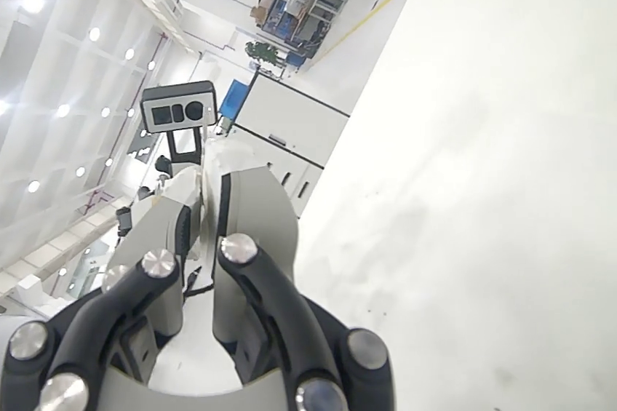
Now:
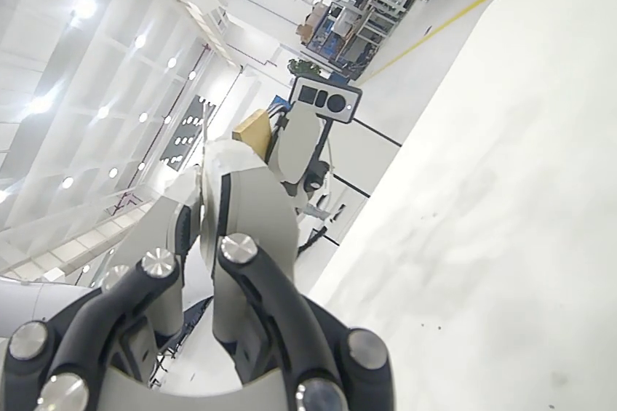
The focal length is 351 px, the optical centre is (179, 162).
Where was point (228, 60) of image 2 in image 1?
[186, 47]
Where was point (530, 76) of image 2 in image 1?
[462, 42]
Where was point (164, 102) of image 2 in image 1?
[125, 95]
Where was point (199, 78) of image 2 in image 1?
[159, 67]
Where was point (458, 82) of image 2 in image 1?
[395, 54]
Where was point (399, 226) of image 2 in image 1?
[345, 208]
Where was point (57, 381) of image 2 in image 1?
on the gripper
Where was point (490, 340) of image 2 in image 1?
[431, 334]
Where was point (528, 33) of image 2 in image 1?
out of view
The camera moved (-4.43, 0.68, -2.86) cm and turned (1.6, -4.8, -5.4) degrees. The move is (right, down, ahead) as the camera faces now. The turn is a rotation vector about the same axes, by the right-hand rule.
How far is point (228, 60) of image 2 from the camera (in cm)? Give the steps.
In image 1: (186, 47)
Lens distortion: small
Without the rotation = (186, 47) rotated by (-1.6, 4.8, 5.4) degrees = (226, 60)
Shift in x = 226 - 228 = -2 px, too small to triangulate
Estimated depth: about 610.5 cm
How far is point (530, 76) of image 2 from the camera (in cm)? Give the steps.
In image 1: (462, 42)
Lens distortion: too large to triangulate
Estimated depth: about 32.8 cm
